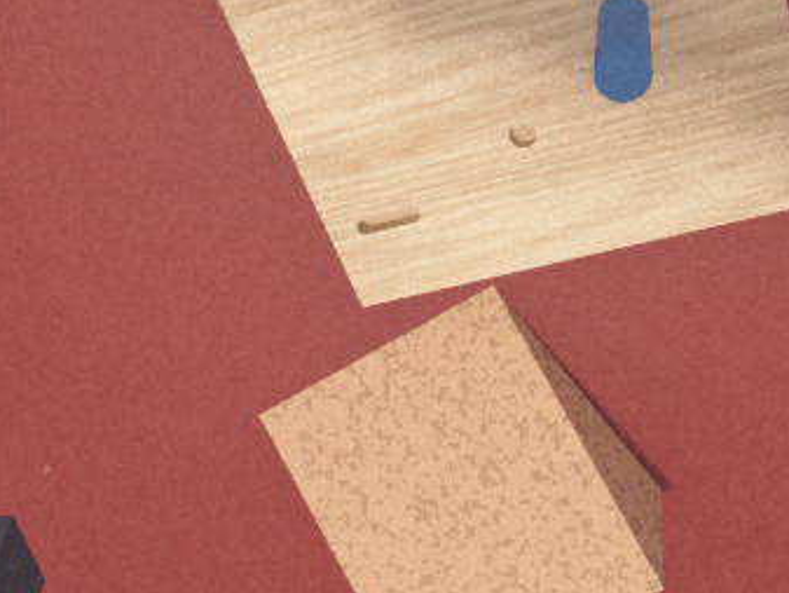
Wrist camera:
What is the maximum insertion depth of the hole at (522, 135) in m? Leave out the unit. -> 0.004
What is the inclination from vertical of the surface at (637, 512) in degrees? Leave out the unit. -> 0
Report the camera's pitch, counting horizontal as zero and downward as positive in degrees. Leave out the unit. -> 54
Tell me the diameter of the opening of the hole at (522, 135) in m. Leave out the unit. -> 0.006
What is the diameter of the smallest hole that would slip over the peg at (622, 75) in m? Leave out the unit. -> 0.011
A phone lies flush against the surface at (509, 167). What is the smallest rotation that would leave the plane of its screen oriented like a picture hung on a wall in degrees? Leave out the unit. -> 90
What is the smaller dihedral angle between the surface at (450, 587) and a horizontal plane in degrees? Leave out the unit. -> 24
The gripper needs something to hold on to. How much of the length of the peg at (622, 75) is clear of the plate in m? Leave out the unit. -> 0.035
